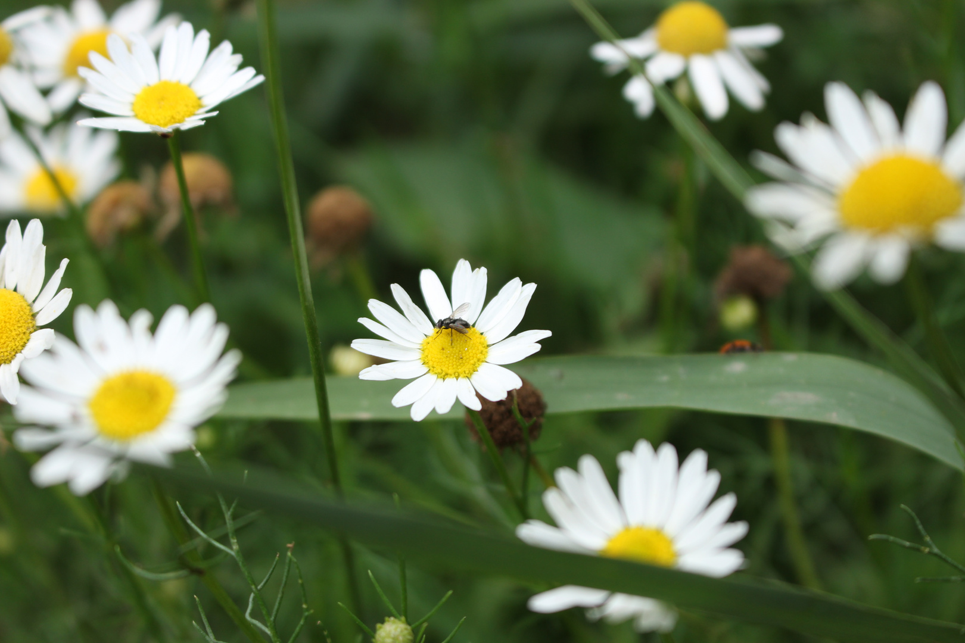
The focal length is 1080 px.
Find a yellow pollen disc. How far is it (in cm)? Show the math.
Pixel: (131, 404)
Edges: (93, 420), (174, 386)
Span in pixels = sqrt((174 - 93)^2 + (420 - 386)^2) = 88 px
Real span: about 1.2 cm
Distance from the camera = focal length * real span / span in pixels = 1080 * 1.2 / 88 = 14.7 cm
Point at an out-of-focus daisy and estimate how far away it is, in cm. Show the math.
Pixel: (638, 528)
Edges: (526, 542), (736, 501)
Span in pixels = sqrt((736 - 526)^2 + (542 - 501)^2) = 214 px
Real span: about 3.0 cm
Distance from the camera = focal length * real span / span in pixels = 1080 * 3.0 / 214 = 15.1 cm
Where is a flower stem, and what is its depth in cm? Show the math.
Pixel: (189, 221)
Edges: (176, 130), (205, 300)
Span in pixels = sqrt((205 - 176)^2 + (300 - 130)^2) = 172 px
Real span: about 2.9 cm
Distance from the camera = focal length * real span / span in pixels = 1080 * 2.9 / 172 = 18.2 cm
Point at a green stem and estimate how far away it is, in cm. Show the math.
Pixel: (790, 504)
Edges: (771, 417), (808, 587)
Span in pixels = sqrt((808 - 771)^2 + (587 - 417)^2) = 174 px
Real span: about 3.7 cm
Distance from the camera = focal length * real span / span in pixels = 1080 * 3.7 / 174 = 23.0 cm
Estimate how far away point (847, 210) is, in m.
0.176
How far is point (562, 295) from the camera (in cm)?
31.5
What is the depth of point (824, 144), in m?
0.180
